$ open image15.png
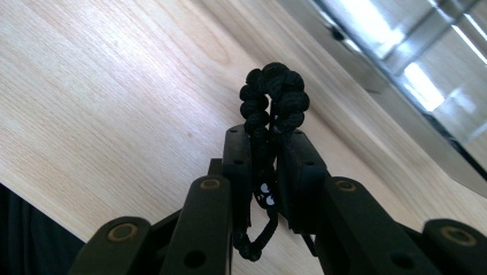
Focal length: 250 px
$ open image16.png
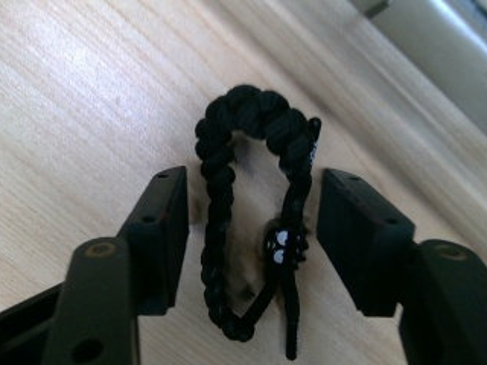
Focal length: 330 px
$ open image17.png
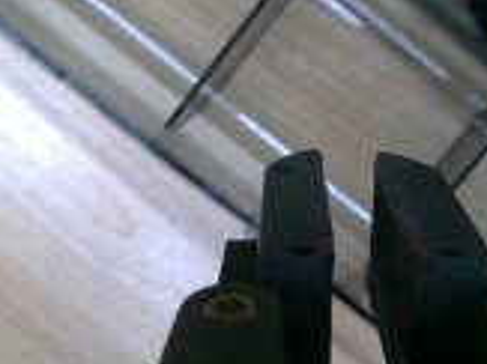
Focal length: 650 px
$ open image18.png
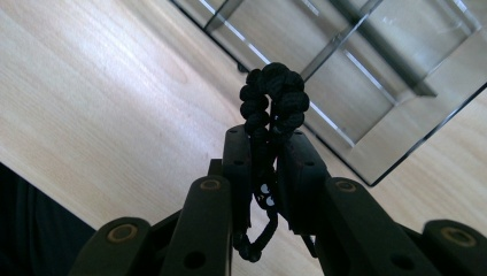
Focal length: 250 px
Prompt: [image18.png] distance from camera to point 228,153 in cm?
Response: 8.2cm

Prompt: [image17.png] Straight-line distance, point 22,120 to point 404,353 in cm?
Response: 13.1cm

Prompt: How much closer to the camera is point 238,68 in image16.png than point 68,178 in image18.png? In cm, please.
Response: 8.3cm

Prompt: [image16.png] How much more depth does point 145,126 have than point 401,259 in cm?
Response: 3.3cm

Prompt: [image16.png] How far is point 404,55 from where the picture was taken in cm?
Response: 9.5cm

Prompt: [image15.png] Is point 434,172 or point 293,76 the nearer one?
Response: point 293,76

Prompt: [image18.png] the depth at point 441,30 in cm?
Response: 15.1cm

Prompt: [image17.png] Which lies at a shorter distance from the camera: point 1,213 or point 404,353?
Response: point 404,353

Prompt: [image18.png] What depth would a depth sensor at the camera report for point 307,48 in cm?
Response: 15.6cm

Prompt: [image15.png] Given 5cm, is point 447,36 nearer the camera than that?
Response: no

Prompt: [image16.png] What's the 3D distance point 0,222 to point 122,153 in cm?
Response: 5.4cm

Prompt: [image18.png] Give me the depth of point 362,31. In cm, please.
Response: 15.3cm

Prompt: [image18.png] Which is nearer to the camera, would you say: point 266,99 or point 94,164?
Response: point 266,99

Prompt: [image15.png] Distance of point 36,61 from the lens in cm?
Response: 12.2cm

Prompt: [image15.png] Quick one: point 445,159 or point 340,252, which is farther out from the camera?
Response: point 445,159

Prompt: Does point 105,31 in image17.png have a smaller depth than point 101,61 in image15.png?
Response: no

